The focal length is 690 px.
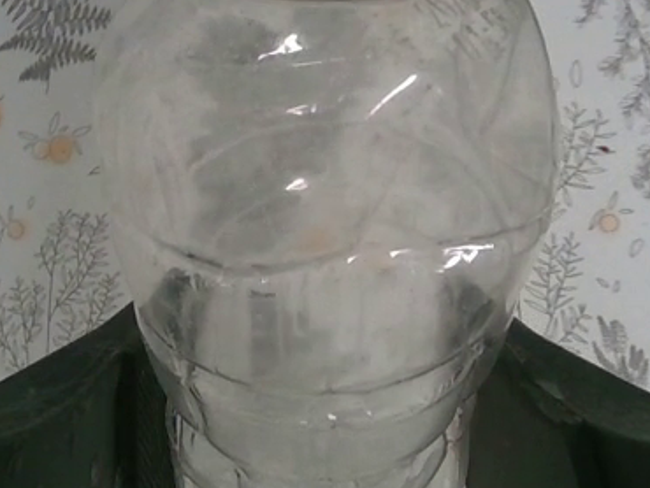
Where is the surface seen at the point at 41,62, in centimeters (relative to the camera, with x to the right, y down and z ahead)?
(-13.5, -8.7, 32.0)

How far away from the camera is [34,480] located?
6.9cm

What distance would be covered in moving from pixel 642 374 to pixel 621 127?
10.1 centimetres

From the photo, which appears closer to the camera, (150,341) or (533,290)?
(150,341)

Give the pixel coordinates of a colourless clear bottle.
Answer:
[327, 185]

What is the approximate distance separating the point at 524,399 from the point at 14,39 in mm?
318

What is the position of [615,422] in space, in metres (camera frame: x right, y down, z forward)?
(0.030, 0.018, 0.072)

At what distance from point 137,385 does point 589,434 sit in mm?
65

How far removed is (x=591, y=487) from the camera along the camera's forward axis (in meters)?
0.06

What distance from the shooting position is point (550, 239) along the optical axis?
11.29 inches

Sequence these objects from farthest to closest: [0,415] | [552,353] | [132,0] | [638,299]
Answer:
[132,0], [638,299], [552,353], [0,415]

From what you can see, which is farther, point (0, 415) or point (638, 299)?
point (638, 299)

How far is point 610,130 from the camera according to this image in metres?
0.29

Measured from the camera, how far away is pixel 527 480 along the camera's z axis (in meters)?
0.08

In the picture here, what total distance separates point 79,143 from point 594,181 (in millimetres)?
229

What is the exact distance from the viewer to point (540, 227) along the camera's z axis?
0.29m

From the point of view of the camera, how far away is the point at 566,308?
0.28m

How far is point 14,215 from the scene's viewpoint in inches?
12.54
